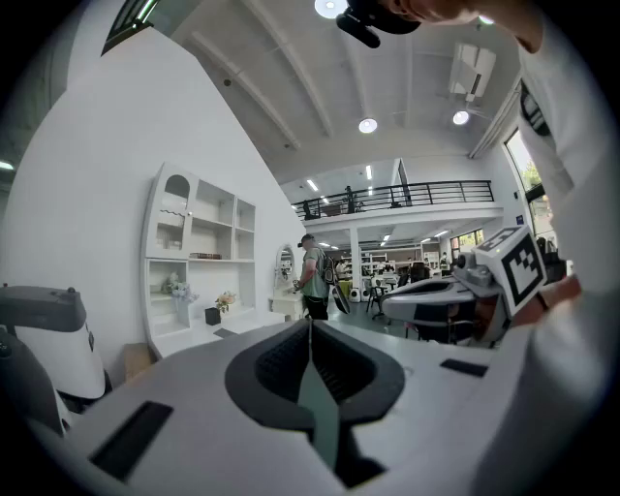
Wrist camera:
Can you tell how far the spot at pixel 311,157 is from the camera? 16.7 feet
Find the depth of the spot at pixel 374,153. 14.9 feet
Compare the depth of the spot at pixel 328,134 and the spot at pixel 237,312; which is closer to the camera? the spot at pixel 237,312
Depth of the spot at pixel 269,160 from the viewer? 17.2 feet
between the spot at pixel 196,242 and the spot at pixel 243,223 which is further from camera the spot at pixel 243,223
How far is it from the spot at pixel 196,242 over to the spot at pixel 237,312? 2.5 feet
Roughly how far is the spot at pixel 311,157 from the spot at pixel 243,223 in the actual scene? 15.8 feet
